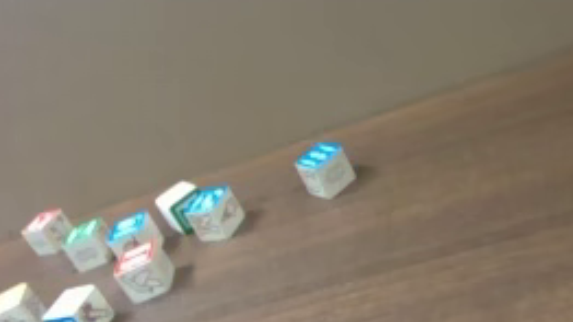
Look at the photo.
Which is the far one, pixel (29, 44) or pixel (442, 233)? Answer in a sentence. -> Pixel (29, 44) is further.
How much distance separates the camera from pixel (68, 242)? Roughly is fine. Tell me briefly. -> Around 63 centimetres.
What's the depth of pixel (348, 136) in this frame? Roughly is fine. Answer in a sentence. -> Pixel (348, 136) sits about 62 centimetres away.
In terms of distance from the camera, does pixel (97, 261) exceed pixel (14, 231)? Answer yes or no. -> no
